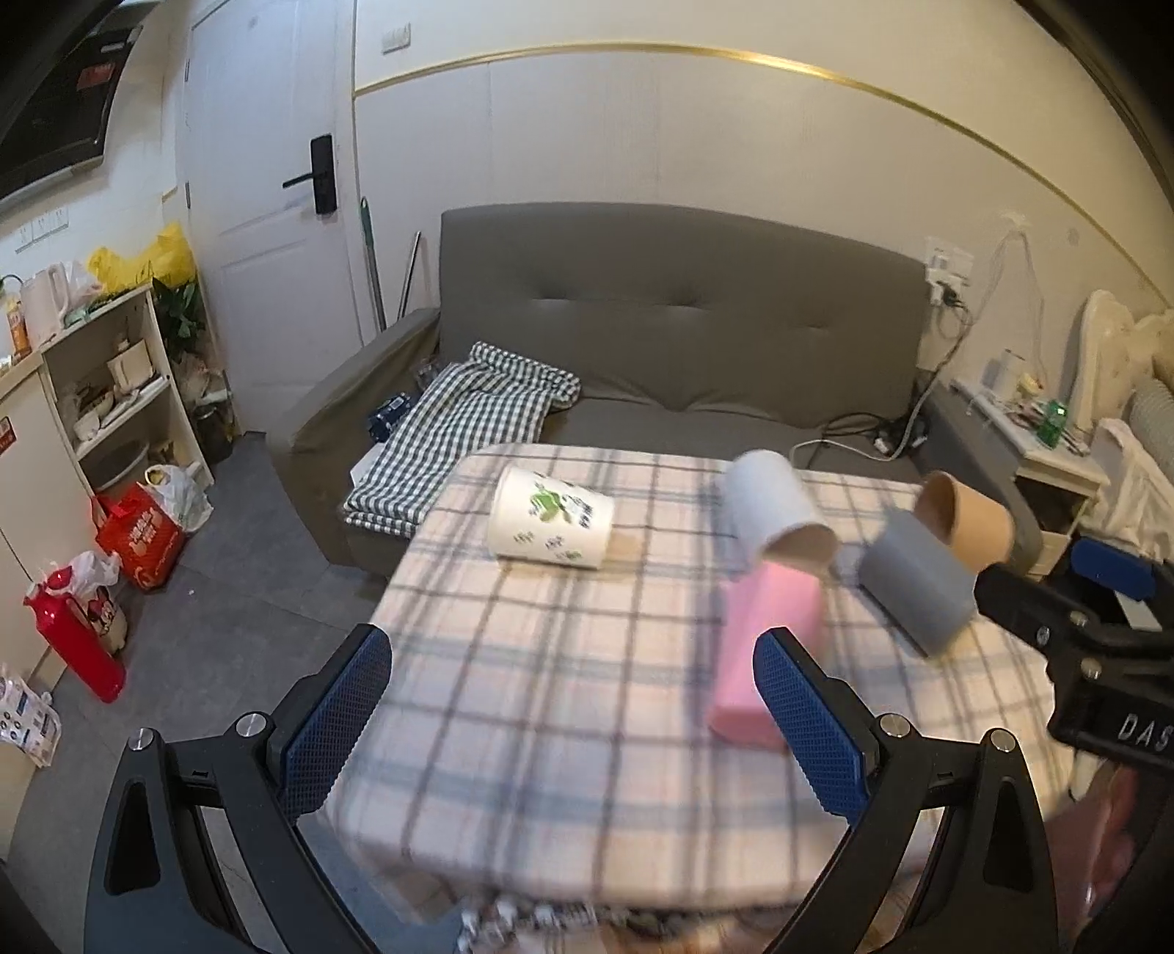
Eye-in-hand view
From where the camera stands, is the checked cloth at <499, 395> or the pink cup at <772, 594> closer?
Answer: the pink cup
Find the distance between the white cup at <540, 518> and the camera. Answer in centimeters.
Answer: about 30.6 centimeters
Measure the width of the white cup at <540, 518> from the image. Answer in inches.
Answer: about 2.3 inches
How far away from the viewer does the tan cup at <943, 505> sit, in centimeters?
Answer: about 32.1 centimeters
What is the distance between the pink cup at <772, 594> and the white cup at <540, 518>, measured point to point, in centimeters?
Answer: about 15.8 centimeters
